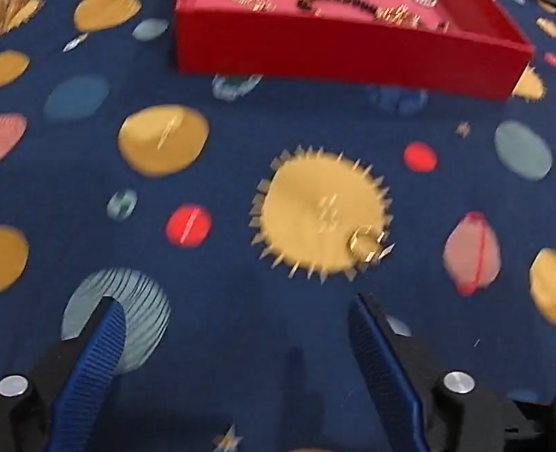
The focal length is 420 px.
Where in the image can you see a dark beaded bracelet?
(336, 1)

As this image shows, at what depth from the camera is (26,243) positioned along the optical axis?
0.174m

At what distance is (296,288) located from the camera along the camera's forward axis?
18.4 centimetres

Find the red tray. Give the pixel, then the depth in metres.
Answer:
(343, 56), 0.240 metres

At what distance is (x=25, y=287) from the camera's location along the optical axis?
163mm

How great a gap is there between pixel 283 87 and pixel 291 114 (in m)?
0.025

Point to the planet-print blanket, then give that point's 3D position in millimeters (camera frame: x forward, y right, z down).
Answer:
(97,183), at (197, -91, -20)

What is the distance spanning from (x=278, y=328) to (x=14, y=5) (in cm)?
34.7

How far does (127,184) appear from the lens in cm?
19.9

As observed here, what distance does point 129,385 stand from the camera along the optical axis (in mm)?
150

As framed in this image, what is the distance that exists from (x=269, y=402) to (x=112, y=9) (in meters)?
0.300

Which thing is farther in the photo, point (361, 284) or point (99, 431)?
point (361, 284)

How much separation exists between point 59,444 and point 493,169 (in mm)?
257

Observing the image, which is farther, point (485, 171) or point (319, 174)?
point (485, 171)

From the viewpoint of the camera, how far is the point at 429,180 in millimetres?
225

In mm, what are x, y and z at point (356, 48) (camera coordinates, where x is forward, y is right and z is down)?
(235, 49, -105)

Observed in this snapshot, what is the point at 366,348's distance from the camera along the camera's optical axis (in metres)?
0.108

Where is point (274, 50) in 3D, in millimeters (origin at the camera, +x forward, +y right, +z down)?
(235, -1, -103)

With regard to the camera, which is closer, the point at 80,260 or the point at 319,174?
the point at 80,260

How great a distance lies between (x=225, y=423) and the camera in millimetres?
149
